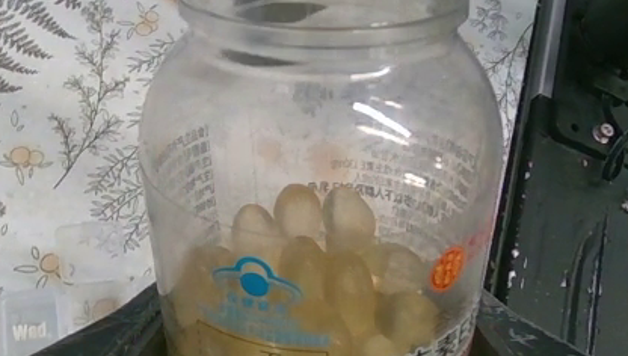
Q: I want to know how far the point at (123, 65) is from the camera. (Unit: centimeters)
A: 37.9 cm
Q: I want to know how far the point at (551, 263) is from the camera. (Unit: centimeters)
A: 40.5 cm
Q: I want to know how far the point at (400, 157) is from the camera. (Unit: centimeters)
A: 7.4 cm
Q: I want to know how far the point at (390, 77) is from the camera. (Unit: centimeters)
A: 7.2 cm
